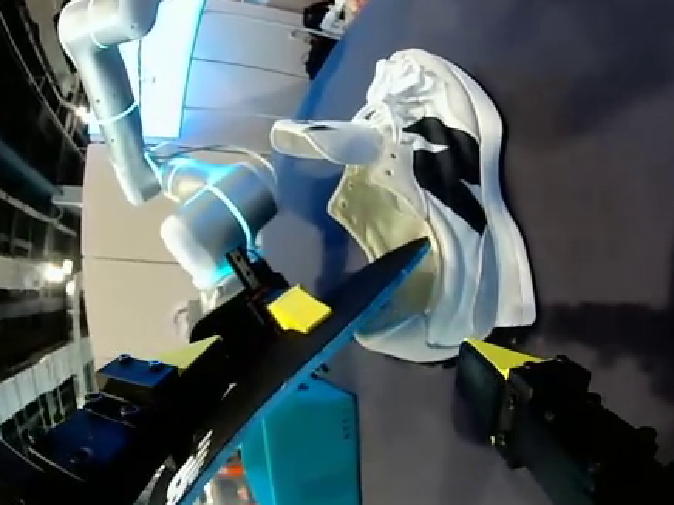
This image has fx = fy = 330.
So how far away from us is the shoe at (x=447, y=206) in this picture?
About 198 millimetres.

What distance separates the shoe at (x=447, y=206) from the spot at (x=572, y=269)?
About 99 millimetres.

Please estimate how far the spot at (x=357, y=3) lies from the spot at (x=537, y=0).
About 2286 millimetres.

